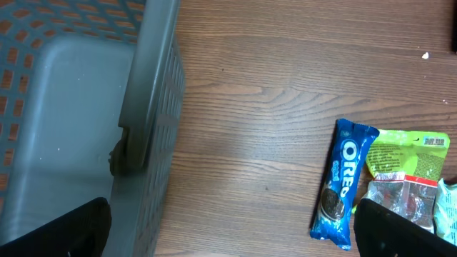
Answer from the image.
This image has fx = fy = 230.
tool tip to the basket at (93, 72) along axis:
12.3 in
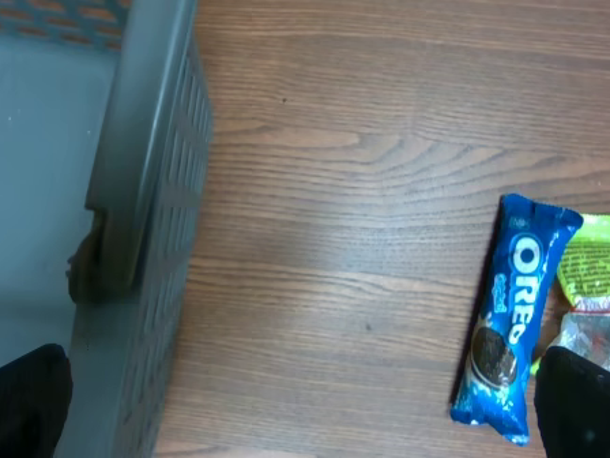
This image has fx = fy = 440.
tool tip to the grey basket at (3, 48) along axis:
13.1 in
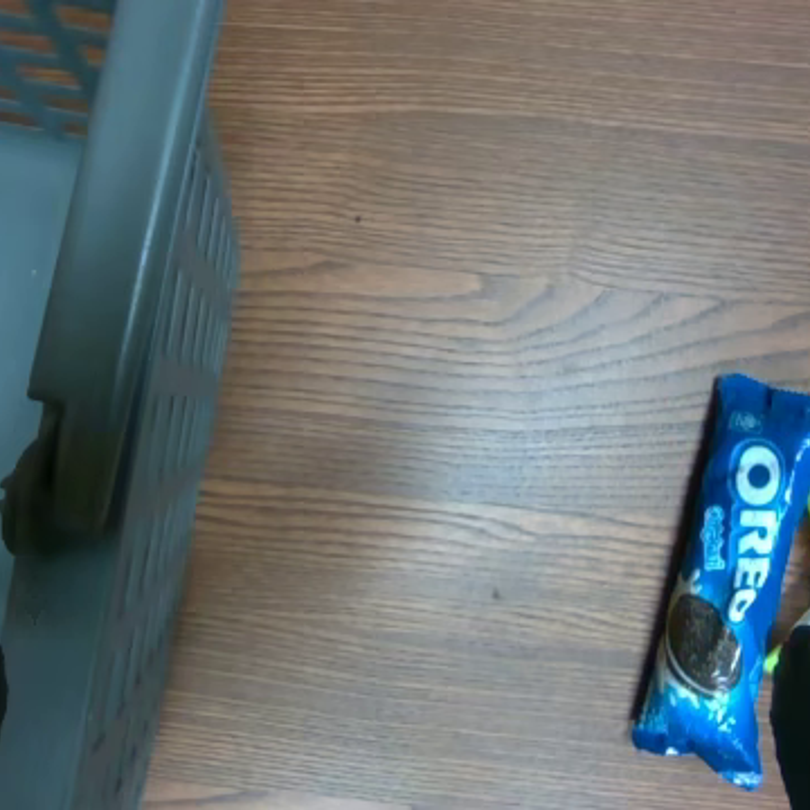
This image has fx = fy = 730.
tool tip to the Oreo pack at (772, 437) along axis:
9.8 in
